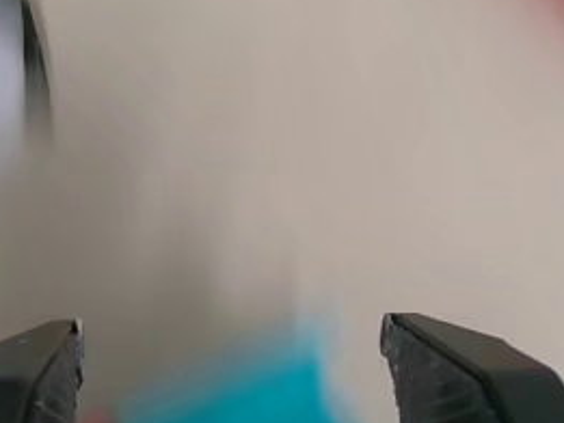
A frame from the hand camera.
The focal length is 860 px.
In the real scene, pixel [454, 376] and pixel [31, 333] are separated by 4.4 cm, point to point.
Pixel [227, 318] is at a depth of 27.9 cm.
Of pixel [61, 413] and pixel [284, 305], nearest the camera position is pixel [61, 413].
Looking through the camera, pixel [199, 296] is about 28.3 cm away.
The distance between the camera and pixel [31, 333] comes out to 9.0 cm.
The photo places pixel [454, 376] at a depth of 8.0 cm.
